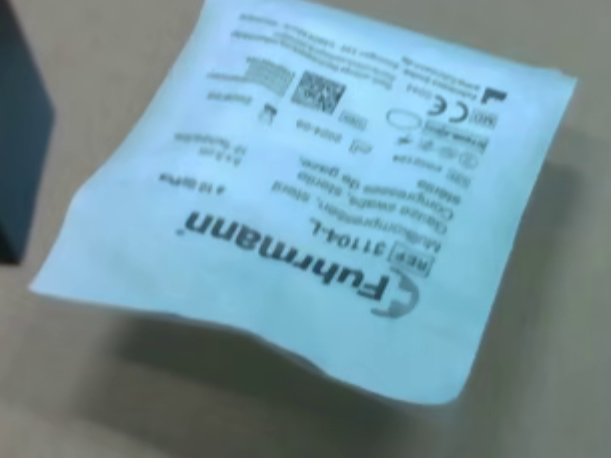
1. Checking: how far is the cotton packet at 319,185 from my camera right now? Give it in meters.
0.214 m
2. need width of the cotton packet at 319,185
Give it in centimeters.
7.0 cm
